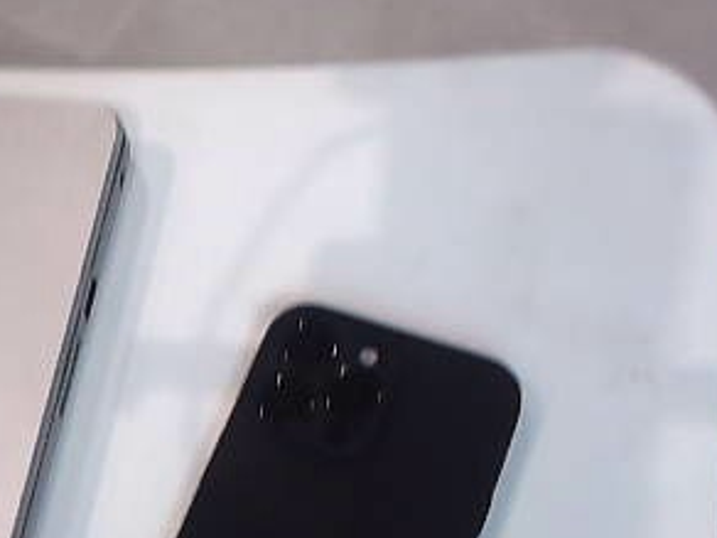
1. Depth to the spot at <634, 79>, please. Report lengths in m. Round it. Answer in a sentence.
In this image, the depth of the spot at <634, 79> is roughly 0.38m.
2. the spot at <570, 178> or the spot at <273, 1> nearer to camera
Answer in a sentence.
Weighing the spot at <570, 178> against the spot at <273, 1> for camera distance, the nearer is the spot at <570, 178>.
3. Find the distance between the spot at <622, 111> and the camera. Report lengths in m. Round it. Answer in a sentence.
The z-distance from the camera to the spot at <622, 111> is 0.37m.
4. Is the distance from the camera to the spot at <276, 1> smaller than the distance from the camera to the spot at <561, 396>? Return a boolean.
false
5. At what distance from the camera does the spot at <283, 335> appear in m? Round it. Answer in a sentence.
The estimated depth of the spot at <283, 335> from the camera is 0.34m.
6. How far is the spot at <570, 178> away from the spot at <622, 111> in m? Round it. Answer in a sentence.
The distance from the spot at <570, 178> to the spot at <622, 111> is 0.03m.
